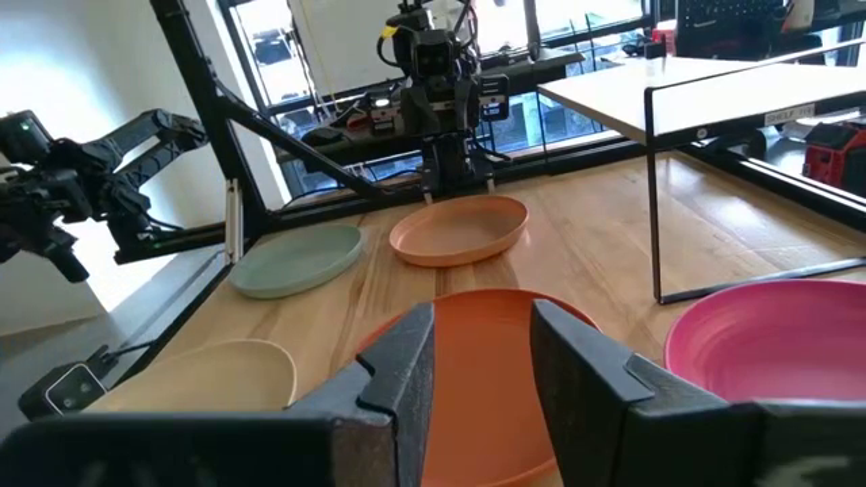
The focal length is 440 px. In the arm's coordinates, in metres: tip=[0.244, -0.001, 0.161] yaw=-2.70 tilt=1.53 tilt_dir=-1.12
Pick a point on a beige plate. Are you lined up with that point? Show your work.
Beige plate: at (233, 376)
Where the gripper would land if lowered straight down: below the picture
Offset right in the picture ~ -0.249 m
Offset up in the picture ~ 0.238 m
Picture right, in the arm's axes = (cos(yaw), sin(yaw)) = (cos(-2.70), sin(-2.70)) = (-0.904, -0.427)
Picture up, in the arm's axes = (-sin(yaw), cos(yaw)) = (0.427, -0.904)
Move = offset right * picture right + offset up * picture up = -0.249 * (-0.904, -0.427) + 0.238 * (0.427, -0.904) = (0.327, -0.109) m
Target = tip + move = (0.244, -0.001) + (0.327, -0.109) = (0.571, -0.110) m
Distance to move = sqrt(0.327**2 + (-0.109)**2) = 0.345 m
Lined up (within 0.02 m)? 0.345 >= 0.02, so no
